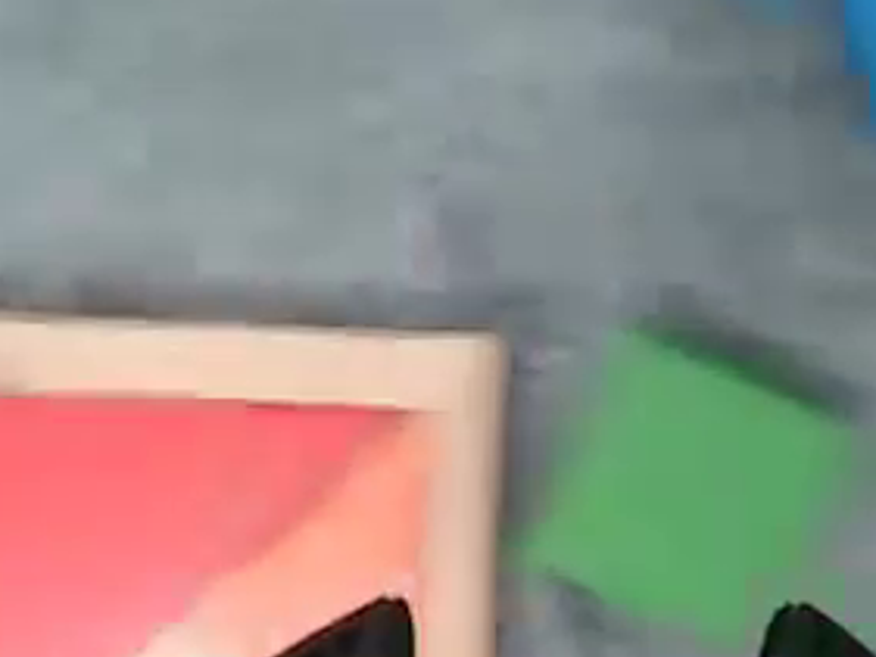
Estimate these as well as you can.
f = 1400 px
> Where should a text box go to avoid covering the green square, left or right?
left
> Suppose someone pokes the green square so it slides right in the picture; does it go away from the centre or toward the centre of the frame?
away from the centre
